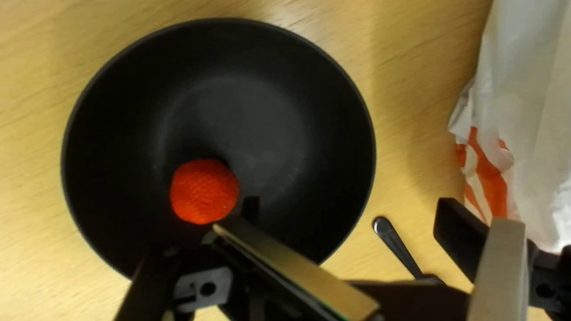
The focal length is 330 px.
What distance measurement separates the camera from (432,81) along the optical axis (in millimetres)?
259

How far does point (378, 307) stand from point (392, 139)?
8.64 inches

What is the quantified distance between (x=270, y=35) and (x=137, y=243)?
0.153m

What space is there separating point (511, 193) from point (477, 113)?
0.199ft

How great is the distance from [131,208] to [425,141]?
0.237m

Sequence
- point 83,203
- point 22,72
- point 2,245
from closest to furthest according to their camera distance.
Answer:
point 83,203 < point 22,72 < point 2,245

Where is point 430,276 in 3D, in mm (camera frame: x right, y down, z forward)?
(153, 122, 350)

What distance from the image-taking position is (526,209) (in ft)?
0.698

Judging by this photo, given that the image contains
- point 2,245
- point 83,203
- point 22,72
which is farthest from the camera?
point 2,245

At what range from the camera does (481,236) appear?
0.126m

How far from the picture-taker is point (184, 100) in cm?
22.1

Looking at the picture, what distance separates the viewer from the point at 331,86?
0.192m

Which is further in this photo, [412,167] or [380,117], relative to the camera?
[412,167]

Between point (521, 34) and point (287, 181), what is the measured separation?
175 mm

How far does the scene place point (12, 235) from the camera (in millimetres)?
242

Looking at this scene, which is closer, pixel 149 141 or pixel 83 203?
pixel 83 203

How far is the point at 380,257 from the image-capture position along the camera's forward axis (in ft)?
1.083

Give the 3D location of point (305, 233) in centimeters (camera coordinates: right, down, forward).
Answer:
(1.4, 5.3, 24.2)

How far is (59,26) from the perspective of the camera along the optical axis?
0.634 feet

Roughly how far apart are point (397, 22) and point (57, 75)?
22.8 cm

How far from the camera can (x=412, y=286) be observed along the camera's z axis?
0.093 m

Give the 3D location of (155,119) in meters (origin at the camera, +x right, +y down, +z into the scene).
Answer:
(-0.089, -0.029, 0.220)

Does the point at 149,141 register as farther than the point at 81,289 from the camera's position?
No
